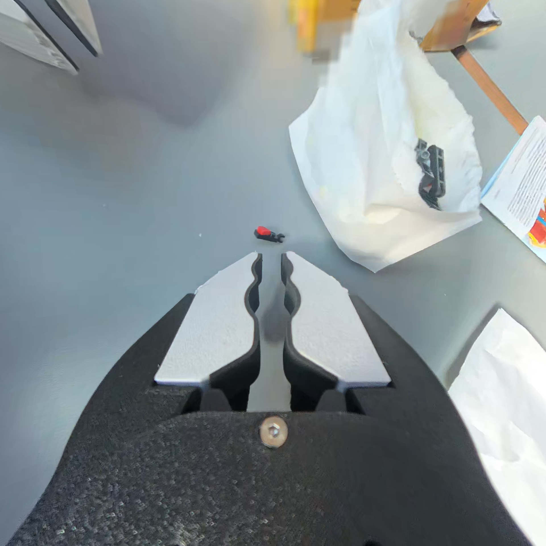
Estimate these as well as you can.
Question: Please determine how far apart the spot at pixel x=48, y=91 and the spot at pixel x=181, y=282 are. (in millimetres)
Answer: approximately 166 millimetres

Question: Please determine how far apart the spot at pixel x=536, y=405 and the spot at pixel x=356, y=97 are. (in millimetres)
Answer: approximately 256 millimetres

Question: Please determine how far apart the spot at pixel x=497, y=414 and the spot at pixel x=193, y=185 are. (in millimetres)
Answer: approximately 268 millimetres

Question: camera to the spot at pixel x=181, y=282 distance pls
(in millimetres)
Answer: approximately 156 millimetres

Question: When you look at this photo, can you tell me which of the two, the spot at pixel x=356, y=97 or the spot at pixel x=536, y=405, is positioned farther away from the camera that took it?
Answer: the spot at pixel x=536, y=405

